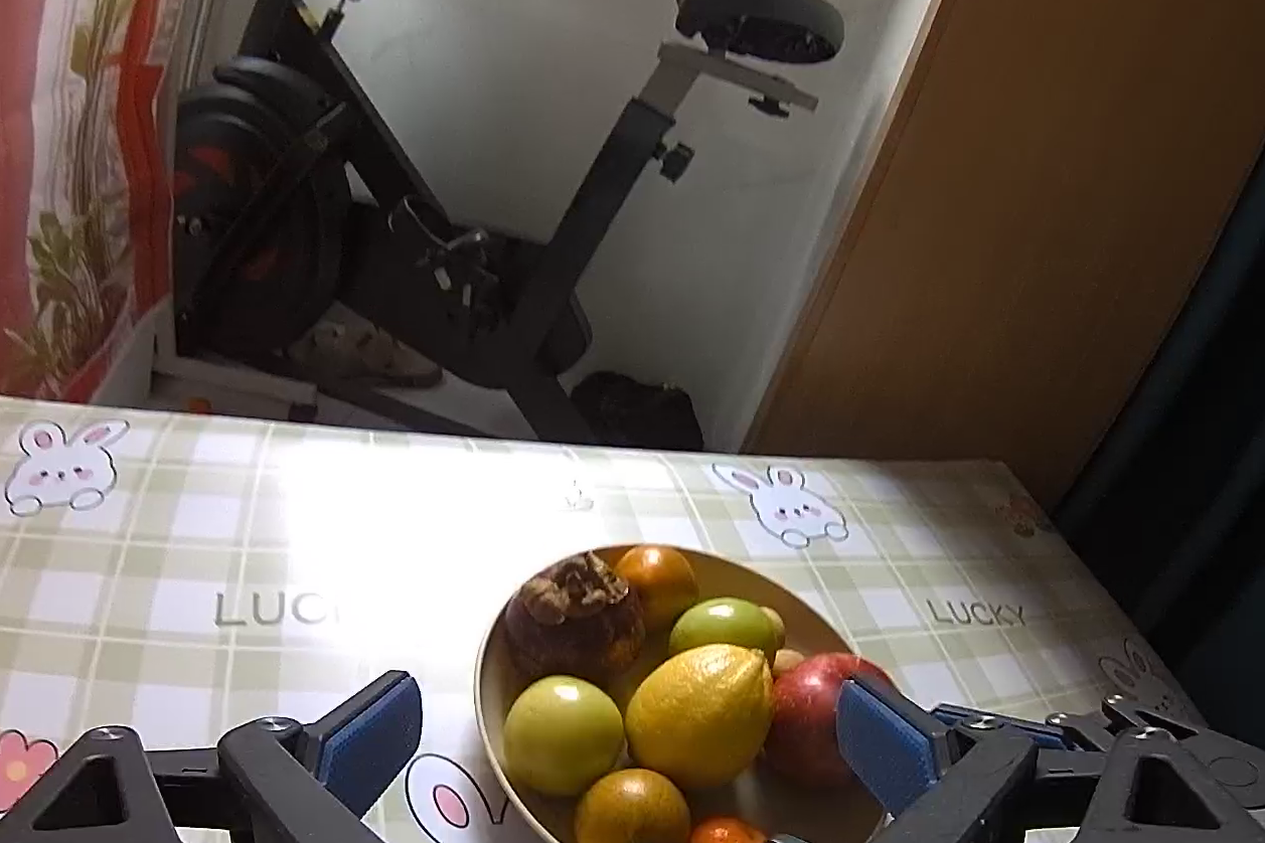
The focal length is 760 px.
<question>From the middle of the image, which direction, left or right, should a sideways sweep go so that it reaches the border having never met the tan bowl located at [833, 818]?</question>
<answer>Left.</answer>
<question>Would pulling the tan bowl located at [833, 818] to the left bring it closer to the centre of the photo?</question>
<answer>Yes.</answer>
